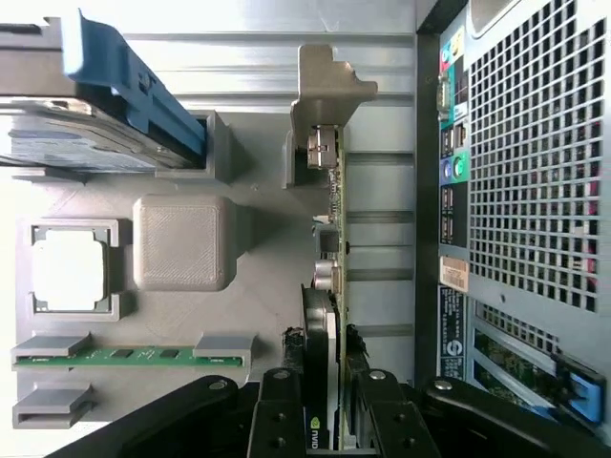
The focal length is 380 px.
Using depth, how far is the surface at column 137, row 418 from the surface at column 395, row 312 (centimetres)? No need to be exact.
21 centimetres

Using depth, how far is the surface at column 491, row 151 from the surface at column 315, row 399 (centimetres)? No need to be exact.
14 centimetres

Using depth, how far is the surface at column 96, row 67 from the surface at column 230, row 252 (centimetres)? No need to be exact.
6 centimetres

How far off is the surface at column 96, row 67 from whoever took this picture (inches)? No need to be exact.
4 inches

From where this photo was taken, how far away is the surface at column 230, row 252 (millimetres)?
117 millimetres

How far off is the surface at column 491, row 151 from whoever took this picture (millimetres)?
182 millimetres

